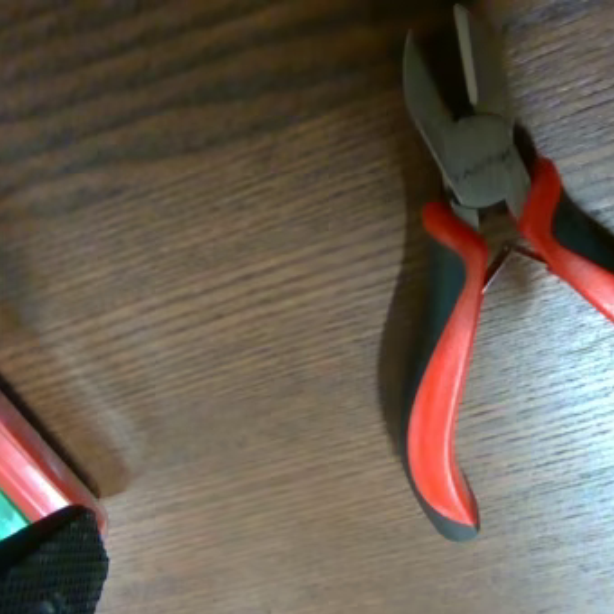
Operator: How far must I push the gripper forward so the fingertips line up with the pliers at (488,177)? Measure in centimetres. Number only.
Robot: 2.5
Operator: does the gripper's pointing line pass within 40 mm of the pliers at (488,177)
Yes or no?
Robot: no
